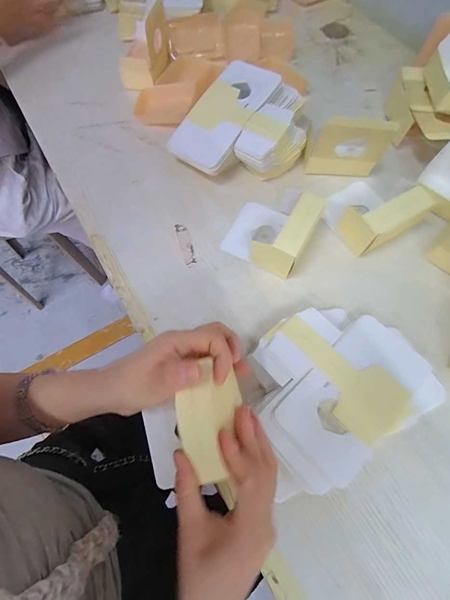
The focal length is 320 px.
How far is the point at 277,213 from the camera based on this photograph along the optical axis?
0.476 meters

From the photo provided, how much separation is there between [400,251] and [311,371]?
22.5 centimetres

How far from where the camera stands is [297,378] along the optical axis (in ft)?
1.175

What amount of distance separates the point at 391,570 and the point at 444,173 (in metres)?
0.506

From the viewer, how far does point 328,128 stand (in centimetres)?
42.7

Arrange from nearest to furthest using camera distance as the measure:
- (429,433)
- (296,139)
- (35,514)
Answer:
(35,514), (429,433), (296,139)

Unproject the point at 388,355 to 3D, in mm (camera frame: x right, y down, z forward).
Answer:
(188, 64, 371)

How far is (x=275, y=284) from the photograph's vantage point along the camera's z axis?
43.1cm

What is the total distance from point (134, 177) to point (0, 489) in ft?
1.429

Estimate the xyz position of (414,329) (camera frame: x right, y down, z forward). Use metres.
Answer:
(0.240, 0.037, 0.408)

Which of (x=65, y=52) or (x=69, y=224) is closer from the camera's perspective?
(x=65, y=52)

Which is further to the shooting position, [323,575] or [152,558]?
[152,558]

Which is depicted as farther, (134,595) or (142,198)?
(142,198)

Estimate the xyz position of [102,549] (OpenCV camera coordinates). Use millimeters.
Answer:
(-118, 241, 311)

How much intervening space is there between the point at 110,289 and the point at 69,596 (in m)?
1.097

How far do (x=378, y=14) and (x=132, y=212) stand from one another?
61.6cm

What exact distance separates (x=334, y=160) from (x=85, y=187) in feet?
1.258

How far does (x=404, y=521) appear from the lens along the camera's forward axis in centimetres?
33.4

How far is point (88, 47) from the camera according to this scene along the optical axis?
25.14 inches

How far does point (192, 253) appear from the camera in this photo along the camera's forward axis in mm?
454

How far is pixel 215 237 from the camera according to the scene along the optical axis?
46.1cm

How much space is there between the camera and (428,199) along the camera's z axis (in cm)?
41.3

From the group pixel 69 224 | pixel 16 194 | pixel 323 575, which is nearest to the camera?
pixel 323 575
